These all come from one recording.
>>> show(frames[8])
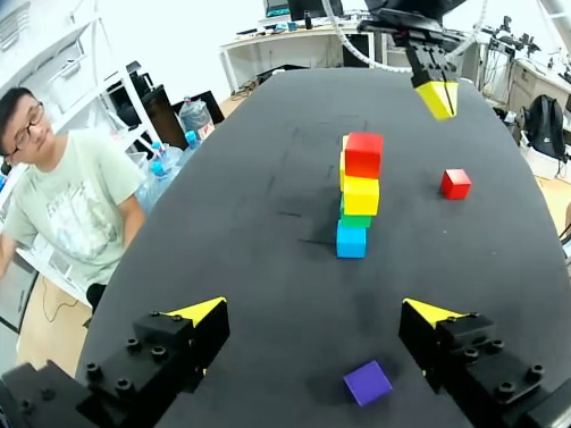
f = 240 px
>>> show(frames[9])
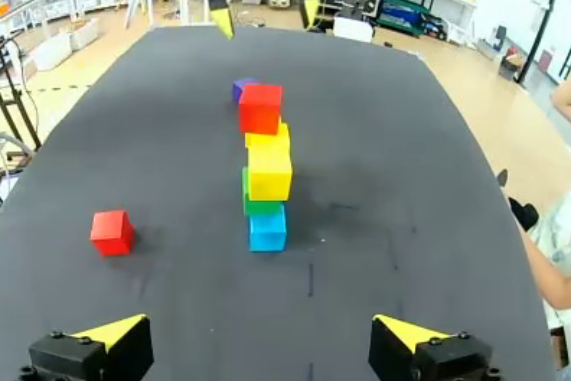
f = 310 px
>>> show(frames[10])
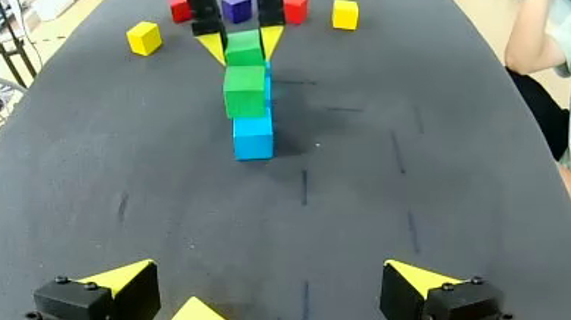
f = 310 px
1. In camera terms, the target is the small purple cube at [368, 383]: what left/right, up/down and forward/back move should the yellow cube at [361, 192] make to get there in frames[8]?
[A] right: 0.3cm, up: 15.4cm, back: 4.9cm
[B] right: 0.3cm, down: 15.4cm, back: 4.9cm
B
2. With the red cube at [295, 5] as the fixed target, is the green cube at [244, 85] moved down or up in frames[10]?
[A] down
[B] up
B
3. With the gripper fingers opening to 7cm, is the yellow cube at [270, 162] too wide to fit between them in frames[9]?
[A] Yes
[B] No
B
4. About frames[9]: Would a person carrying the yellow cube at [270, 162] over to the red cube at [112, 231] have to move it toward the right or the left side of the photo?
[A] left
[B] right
A
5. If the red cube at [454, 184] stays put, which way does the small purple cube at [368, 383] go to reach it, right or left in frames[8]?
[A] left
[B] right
B
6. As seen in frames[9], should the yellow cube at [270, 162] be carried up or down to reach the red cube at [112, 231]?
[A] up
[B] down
B
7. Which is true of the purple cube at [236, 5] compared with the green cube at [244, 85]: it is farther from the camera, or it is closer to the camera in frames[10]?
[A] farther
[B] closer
A
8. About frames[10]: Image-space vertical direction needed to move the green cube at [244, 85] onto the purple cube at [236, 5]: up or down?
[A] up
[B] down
A
